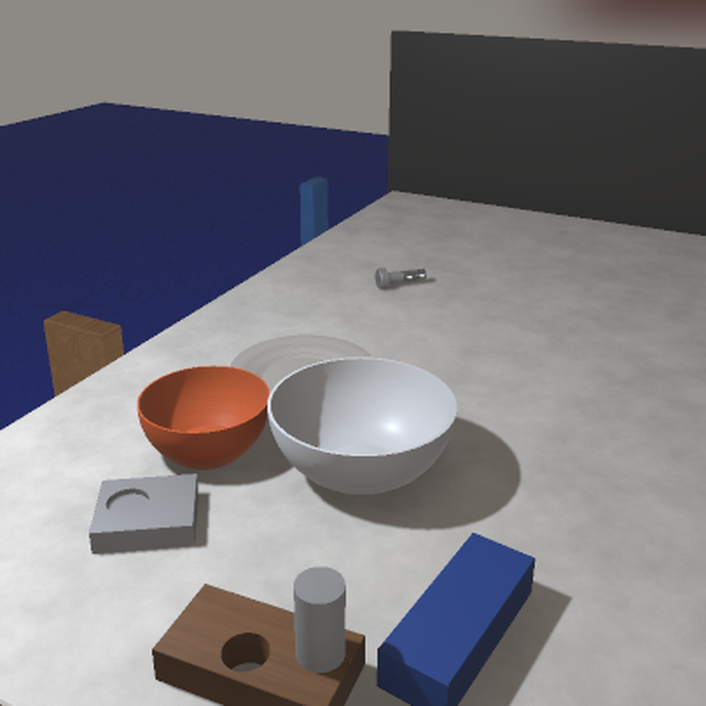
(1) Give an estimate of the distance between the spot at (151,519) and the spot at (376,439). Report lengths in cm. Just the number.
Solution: 24.1
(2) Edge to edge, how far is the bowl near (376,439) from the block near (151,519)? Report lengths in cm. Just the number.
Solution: 7.7
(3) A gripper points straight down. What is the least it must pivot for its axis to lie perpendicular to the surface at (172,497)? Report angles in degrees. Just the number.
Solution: 0
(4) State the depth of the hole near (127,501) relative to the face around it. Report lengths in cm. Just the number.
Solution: 0.6
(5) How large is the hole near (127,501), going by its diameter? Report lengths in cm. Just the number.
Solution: 3.6
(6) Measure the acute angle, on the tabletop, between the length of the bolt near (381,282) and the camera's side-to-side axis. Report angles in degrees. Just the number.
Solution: 18
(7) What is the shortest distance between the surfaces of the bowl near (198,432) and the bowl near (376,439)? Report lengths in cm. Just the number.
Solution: 0.6
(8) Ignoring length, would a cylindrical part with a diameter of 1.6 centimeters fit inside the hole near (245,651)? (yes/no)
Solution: Yes.
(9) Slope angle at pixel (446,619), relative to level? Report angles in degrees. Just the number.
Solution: 0
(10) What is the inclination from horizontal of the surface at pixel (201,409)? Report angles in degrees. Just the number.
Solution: 54
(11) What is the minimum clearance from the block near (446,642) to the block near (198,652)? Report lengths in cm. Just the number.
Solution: 1.4
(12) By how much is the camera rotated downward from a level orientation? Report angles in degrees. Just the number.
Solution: 28
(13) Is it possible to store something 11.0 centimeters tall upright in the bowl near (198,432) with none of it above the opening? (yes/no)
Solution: No.
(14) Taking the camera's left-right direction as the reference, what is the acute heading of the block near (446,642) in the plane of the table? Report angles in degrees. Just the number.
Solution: 56
